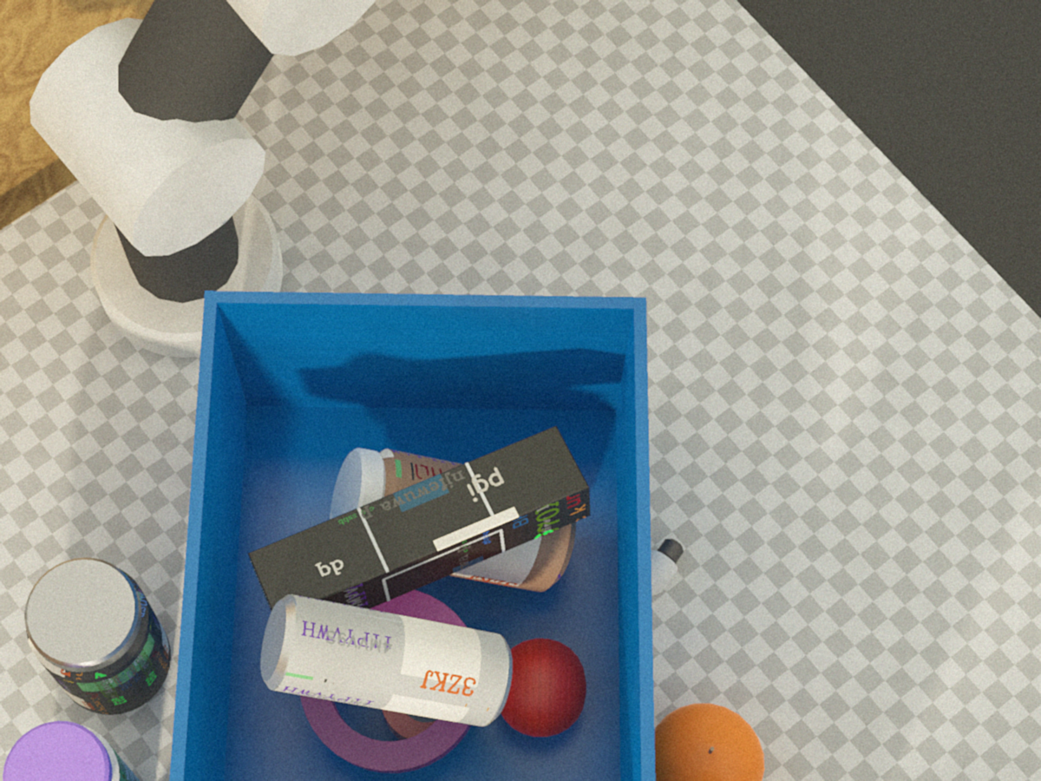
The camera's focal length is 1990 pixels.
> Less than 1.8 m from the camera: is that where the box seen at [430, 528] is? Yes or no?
yes
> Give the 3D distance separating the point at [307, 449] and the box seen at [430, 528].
~0.19 m
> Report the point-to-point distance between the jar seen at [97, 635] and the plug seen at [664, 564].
~0.36 m
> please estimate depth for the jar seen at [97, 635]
~1.14 m
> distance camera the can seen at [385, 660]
~1.09 m
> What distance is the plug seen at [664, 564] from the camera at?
~1.27 m
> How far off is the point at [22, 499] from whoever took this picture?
~1.30 m
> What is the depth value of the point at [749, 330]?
~1.35 m
